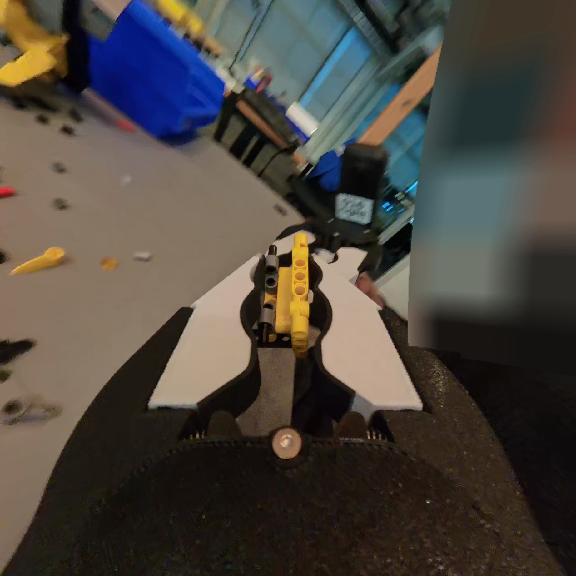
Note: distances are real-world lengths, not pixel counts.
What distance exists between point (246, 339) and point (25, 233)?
16.5cm

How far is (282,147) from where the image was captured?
142.9cm

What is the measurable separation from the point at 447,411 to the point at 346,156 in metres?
0.241

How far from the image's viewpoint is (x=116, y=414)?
2.43 inches

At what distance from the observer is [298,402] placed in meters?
0.211

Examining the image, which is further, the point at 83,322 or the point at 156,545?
the point at 83,322

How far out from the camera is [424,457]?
0.053 meters

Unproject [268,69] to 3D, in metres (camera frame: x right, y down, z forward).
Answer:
(-0.142, -1.619, 1.836)

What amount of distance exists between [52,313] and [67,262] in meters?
0.038

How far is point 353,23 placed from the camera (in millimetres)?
4667

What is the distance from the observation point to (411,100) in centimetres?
222.9

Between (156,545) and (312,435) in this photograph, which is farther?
(312,435)

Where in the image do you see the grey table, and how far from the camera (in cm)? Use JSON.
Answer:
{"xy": [121, 308], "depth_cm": 15.9}

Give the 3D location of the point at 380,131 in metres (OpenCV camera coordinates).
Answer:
(0.895, -1.511, 2.385)

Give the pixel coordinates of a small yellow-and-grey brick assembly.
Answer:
(291,295)

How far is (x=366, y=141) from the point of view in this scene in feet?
7.982

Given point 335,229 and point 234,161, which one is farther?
point 234,161

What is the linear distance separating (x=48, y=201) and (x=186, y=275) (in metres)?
0.100

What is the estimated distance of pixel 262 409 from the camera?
7.08 inches
